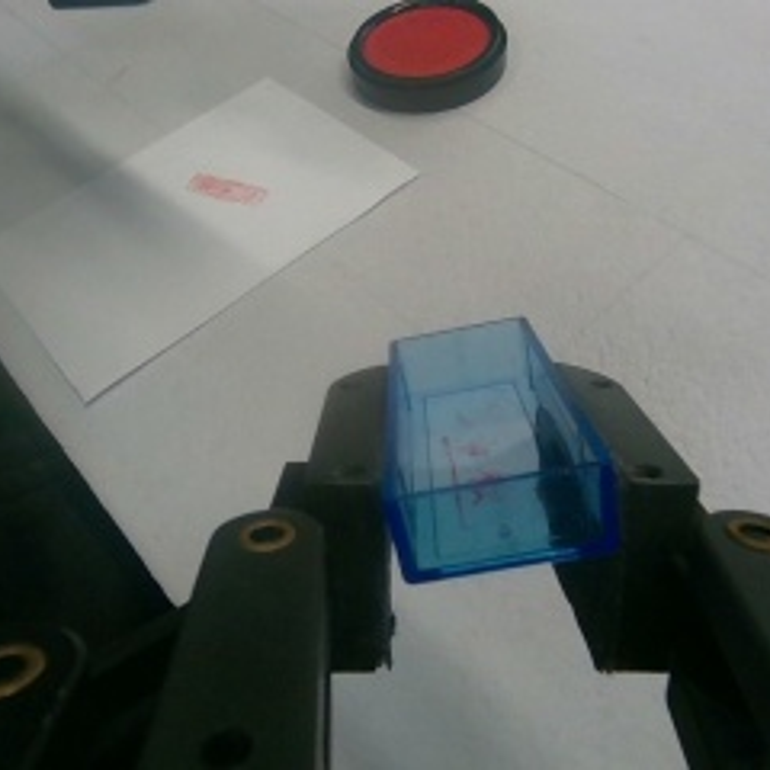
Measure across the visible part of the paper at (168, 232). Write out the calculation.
Actual span ≈ 14.4 cm
Edge pixels: (34, 324), (334, 121)
Span in the image = √((334 − 34)² + (324 − 121)²) = 362 px
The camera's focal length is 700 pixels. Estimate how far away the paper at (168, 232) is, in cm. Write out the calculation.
Depth = focal length × actual span / span in the image = 700 × 14.4 / 362 = 27.8 cm
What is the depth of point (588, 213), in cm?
25.0
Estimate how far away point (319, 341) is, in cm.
23.2
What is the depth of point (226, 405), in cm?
22.1
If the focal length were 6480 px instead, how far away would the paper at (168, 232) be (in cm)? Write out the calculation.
Depth = focal length × actual span / span in the image = 6480 × 14.4 / 362 = 257.8 cm
